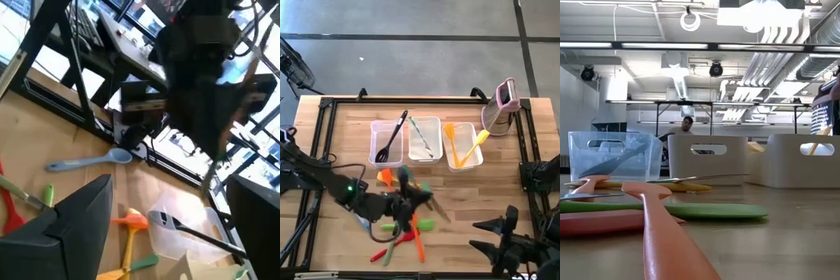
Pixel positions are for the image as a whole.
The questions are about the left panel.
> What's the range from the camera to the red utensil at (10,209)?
0.39 meters.
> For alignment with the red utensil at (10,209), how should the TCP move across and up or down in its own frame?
0.23 meters to the left and 0.19 meters down.
